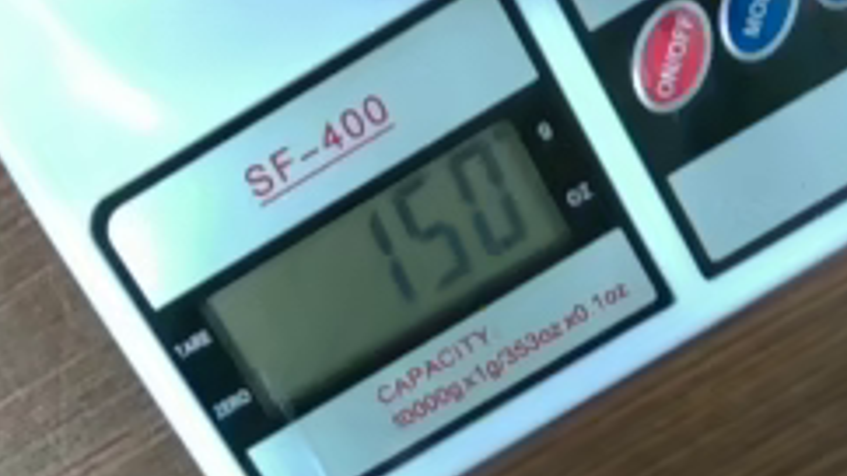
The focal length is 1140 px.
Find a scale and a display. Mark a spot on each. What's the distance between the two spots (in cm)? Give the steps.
Scale: pixel (418, 187), depth ≈ 16.3 cm
Display: pixel (362, 288), depth ≈ 16.5 cm
Difference in the image plane ≈ 1.6 cm
Depth difference = 16.5 − 16.3 = 0.2 cm
Straight-line distance = √(difference in the image plane² + depth difference²) = √(1.6² + 0.2²) = 1.6 cm
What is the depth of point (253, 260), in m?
0.163
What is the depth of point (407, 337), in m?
0.167
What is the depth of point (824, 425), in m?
0.187
